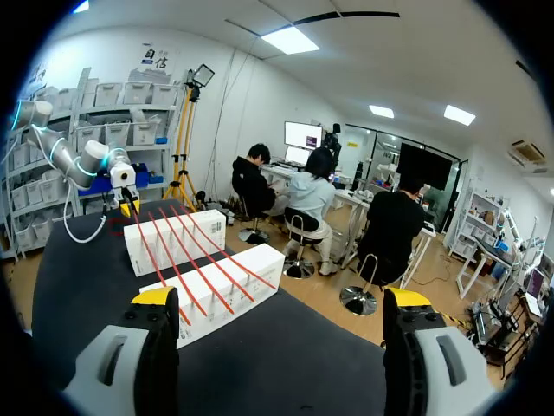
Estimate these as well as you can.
Q: Depth-wise, how much farther is the spot at x=229, y=62 than the spot at x=244, y=280? Answer in m. A rough figure will do.
A: 1.7 m
Q: delta depth the spot at x=331, y=99 vs the spot at x=137, y=198? Answer in m. A rough figure will do.
A: 3.6 m
Q: Checking: how far is the spot at x=263, y=60 from the spot at x=137, y=198? Answer in m. A rough figure will do.
A: 3.3 m
